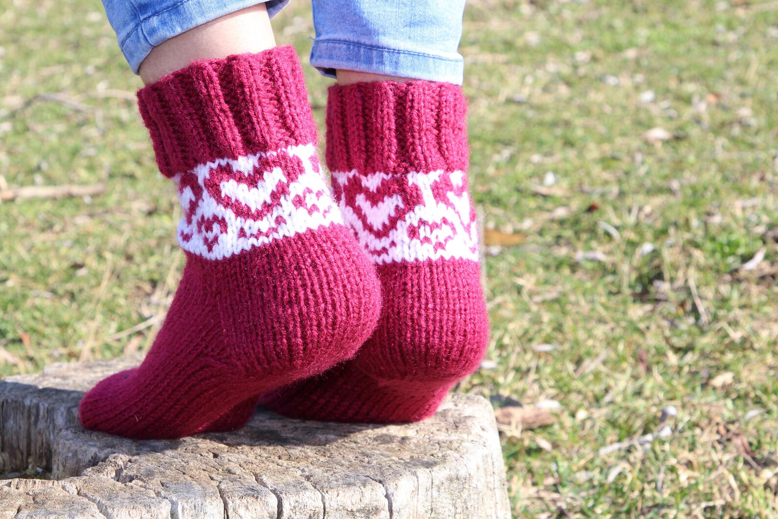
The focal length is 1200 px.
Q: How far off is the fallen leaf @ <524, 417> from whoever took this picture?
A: Roughly 42.1 inches
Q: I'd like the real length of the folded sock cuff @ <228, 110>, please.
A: Roughly 4.0 inches
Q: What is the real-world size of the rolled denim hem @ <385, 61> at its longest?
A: Roughly 4.1 inches
